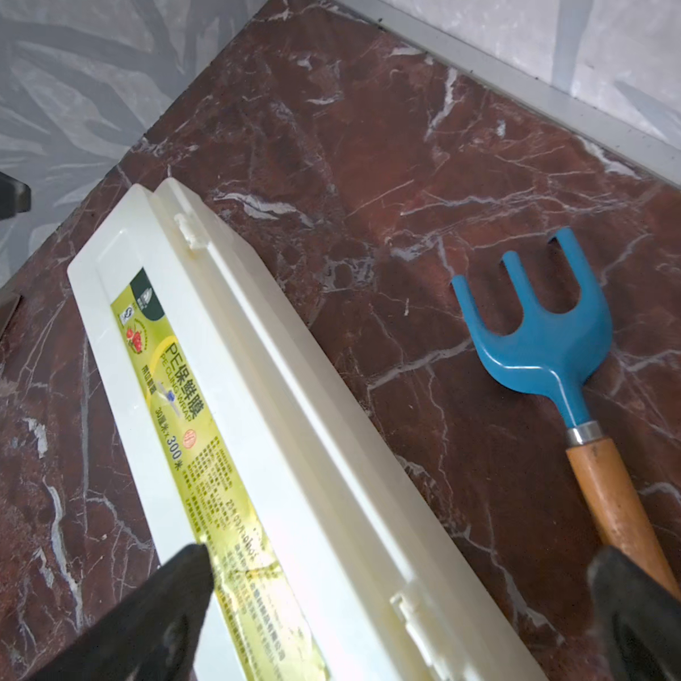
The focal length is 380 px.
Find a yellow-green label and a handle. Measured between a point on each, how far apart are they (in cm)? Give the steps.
Yellow-green label: pixel (267, 622), depth ≈ 13.9 cm
Handle: pixel (626, 530), depth ≈ 16.8 cm
Offset across the image ≈ 14.9 cm
Depth offset = 16.8 − 13.9 = 2.9 cm
Distance = √(offset across the image² + depth offset²) = √(14.9² + 2.9²) = 15.2 cm
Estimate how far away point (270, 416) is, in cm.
16.2
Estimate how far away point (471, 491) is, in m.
0.21
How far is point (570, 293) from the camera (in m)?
0.23
